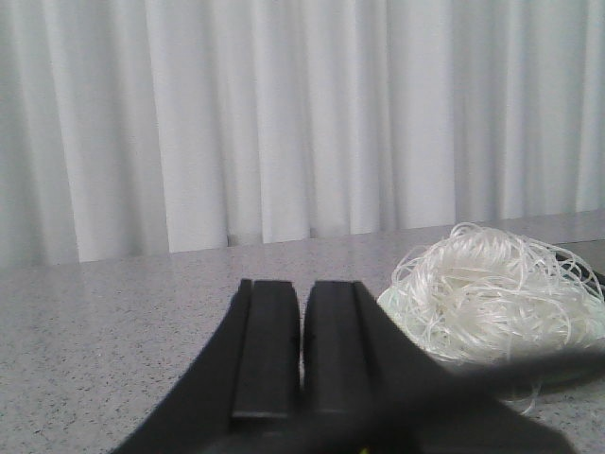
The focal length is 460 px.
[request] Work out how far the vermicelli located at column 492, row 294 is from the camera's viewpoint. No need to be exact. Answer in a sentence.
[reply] The vermicelli located at column 492, row 294 sits about 0.32 m away.
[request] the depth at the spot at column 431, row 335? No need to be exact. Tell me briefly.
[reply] Looks like 0.34 m.
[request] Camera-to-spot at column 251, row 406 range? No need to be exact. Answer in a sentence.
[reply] The camera is 0.07 m from the spot at column 251, row 406.
